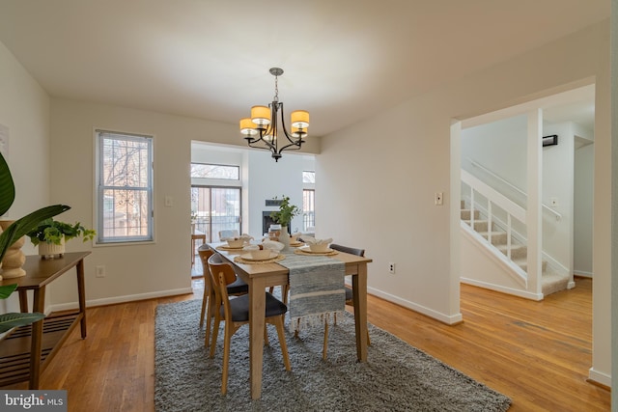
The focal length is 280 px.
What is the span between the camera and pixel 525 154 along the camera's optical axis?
14.4 feet

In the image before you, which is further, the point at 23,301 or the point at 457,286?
the point at 457,286

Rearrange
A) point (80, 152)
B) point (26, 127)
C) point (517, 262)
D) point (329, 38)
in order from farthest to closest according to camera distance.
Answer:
1. point (517, 262)
2. point (80, 152)
3. point (26, 127)
4. point (329, 38)

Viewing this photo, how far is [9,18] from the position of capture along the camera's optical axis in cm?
179

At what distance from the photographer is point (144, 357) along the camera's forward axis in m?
2.18

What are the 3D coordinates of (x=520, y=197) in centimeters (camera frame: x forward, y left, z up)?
(445, -337, 14)

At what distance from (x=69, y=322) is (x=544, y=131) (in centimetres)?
645

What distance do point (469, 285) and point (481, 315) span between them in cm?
130

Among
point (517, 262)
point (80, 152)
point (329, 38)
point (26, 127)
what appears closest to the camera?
point (329, 38)

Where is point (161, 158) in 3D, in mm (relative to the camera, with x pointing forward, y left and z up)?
(3600, 1891, 608)

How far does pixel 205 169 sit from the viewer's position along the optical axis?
747 centimetres

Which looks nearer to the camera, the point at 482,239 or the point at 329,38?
the point at 329,38

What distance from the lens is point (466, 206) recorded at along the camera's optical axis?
5109mm

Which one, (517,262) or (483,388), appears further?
(517,262)

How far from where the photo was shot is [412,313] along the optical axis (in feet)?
10.2

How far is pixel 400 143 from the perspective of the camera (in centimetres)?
333

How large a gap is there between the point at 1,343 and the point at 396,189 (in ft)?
11.8

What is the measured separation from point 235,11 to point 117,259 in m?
3.10

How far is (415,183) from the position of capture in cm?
314

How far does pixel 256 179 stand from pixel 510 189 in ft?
18.6

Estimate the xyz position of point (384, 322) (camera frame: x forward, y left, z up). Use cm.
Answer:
(282, -76, -118)

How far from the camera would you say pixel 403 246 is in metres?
3.31

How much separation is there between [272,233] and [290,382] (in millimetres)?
1366
